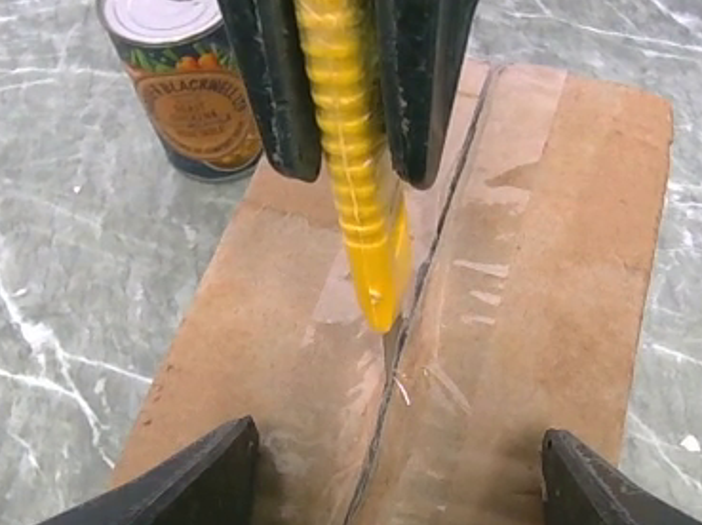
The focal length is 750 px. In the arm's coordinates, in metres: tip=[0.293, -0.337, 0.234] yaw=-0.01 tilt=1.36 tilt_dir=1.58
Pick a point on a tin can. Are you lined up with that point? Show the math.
Tin can: pixel (156, 6)
Where the gripper would land if lowered vertically: (398, 448)
Offset right in the image ~ -0.145 m
Offset up in the image ~ 0.282 m
Image right, in the arm's axes = (cos(yaw), sin(yaw)) = (cos(-0.01), sin(-0.01)) = (1.000, -0.010)
Image up, in the arm's axes = (-sin(yaw), cos(yaw)) = (0.010, 1.000)
Move = offset right * image right + offset up * image up = -0.145 * (1.000, -0.010) + 0.282 * (0.010, 1.000) = (-0.142, 0.283) m
Target = tip + move = (0.293, -0.337) + (-0.142, 0.283) = (0.151, -0.054) m
Distance to move = sqrt((-0.142)**2 + 0.283**2) = 0.317 m
Lined up (within 0.02 m)? 0.317 >= 0.02, so no
